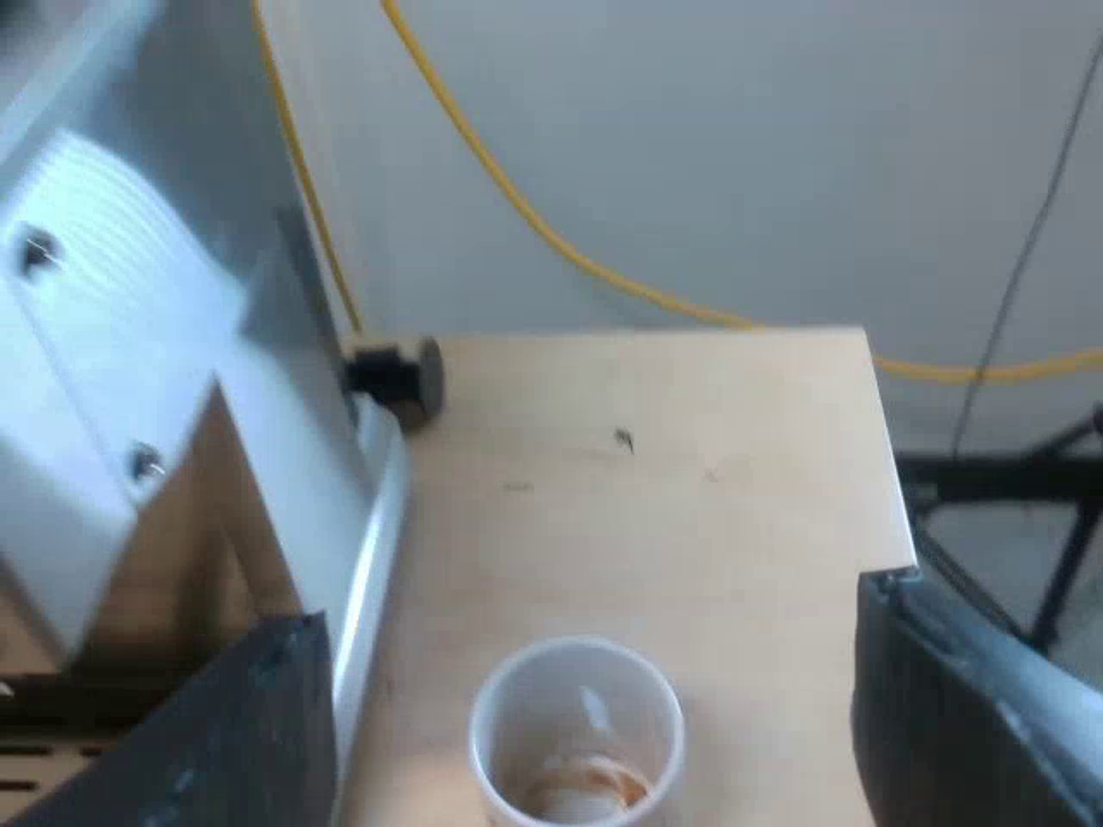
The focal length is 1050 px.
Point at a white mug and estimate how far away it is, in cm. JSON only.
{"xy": [576, 741], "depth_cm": 46.2}
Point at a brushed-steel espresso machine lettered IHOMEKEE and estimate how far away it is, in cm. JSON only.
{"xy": [200, 486], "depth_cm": 38.4}
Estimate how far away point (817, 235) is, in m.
1.166
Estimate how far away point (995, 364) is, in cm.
128.2
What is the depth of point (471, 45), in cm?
104.4
